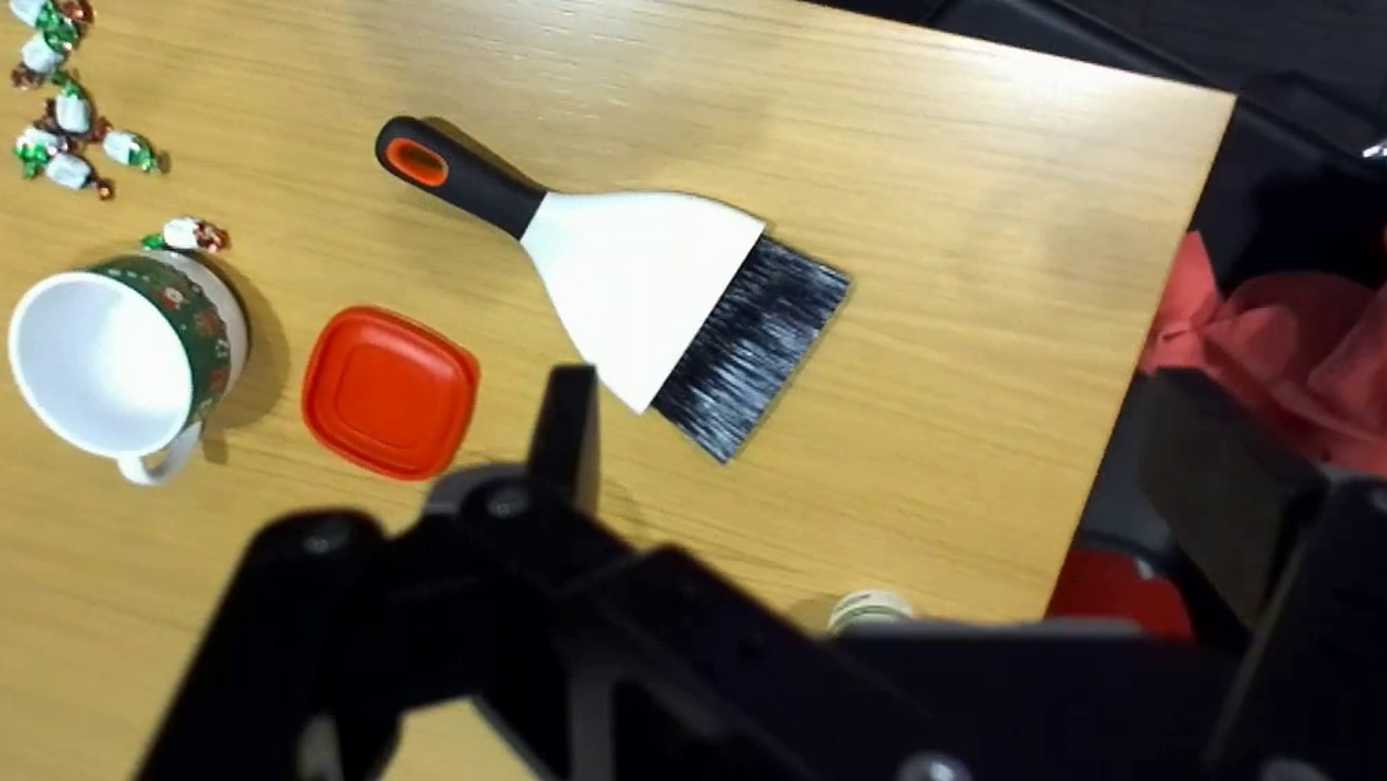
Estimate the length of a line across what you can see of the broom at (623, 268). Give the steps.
Physical size: about 29.6 cm
Edge pixels: (390, 120), (793, 376)
Size in pixels = sqrt((793 - 390)^2 + (376 - 120)^2) = 477 px
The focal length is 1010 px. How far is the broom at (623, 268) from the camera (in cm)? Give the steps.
Distance = focal length * physical size / size in pixels = 1010 * 29.6 / 477 = 62.7 cm
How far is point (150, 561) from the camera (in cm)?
77.2
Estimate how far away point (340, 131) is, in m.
0.638
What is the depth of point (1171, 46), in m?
1.302
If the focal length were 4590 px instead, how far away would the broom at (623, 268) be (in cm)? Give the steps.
Distance = focal length * physical size / size in pixels = 4590 * 29.6 / 477 = 284.8 cm
